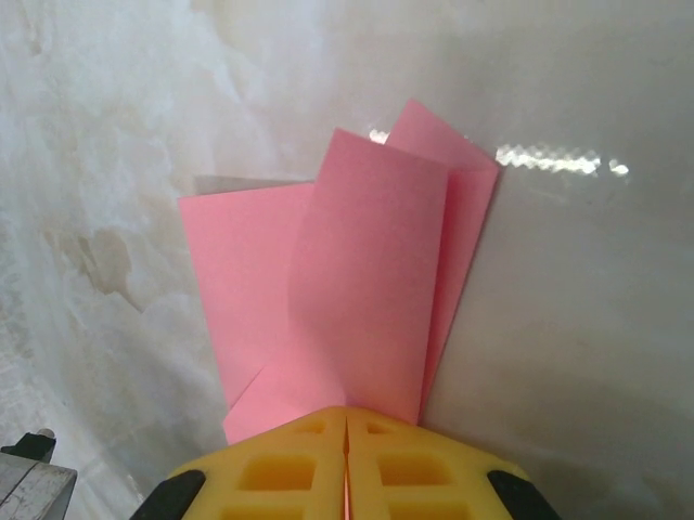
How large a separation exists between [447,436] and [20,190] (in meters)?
0.206

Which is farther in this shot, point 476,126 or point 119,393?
point 119,393

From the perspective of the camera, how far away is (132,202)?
12.8 cm

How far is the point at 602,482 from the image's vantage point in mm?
63

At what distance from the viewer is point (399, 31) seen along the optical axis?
6.5 centimetres

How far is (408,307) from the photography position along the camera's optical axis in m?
0.073

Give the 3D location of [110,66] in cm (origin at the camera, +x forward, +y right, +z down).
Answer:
(11.7, -6.6, -5.5)

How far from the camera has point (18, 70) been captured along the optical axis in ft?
0.512

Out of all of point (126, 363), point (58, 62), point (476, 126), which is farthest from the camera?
point (126, 363)

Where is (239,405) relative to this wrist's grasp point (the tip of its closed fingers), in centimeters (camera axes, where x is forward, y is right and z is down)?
(2.2, -3.0, 0.3)

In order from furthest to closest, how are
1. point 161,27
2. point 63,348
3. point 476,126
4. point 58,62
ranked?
1. point 63,348
2. point 58,62
3. point 161,27
4. point 476,126

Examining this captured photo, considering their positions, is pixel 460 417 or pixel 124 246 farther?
pixel 124 246

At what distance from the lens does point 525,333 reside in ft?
0.213

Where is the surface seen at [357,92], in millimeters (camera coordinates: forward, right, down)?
(73, 2, -29)

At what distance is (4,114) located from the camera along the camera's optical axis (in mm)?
175

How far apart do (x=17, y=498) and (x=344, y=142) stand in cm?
10.8

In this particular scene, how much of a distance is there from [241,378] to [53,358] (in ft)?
0.529

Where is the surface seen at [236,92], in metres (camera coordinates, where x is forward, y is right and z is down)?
(0.090, -0.023, -0.036)

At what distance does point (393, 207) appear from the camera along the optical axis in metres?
0.070

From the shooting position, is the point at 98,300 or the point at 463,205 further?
the point at 98,300

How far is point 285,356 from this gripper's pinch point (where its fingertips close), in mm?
21

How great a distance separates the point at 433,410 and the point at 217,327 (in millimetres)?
63

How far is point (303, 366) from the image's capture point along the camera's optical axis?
94 millimetres

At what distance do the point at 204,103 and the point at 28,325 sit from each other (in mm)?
206

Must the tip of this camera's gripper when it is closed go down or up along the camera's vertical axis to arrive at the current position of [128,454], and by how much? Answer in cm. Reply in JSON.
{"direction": "down", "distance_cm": 4.7}

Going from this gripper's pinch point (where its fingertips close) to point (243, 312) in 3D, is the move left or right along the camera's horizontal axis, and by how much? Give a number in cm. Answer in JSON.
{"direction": "left", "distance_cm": 2.6}

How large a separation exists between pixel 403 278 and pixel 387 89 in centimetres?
3.1
